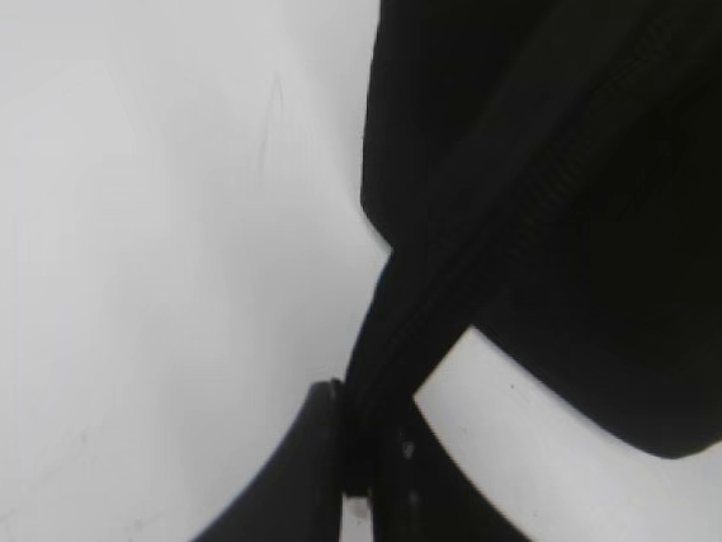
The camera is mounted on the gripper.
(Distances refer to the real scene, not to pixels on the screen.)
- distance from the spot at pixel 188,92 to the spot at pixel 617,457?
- About 280 mm
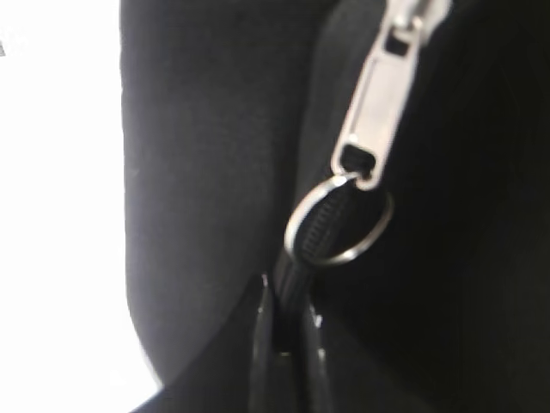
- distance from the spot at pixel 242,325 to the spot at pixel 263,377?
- About 16 mm
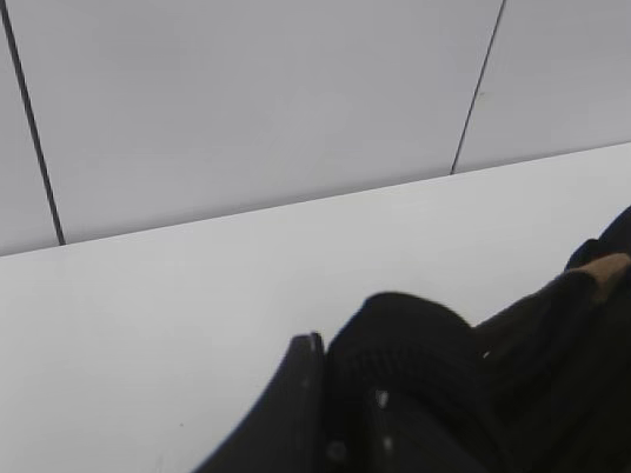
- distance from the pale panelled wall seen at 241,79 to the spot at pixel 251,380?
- About 234 mm
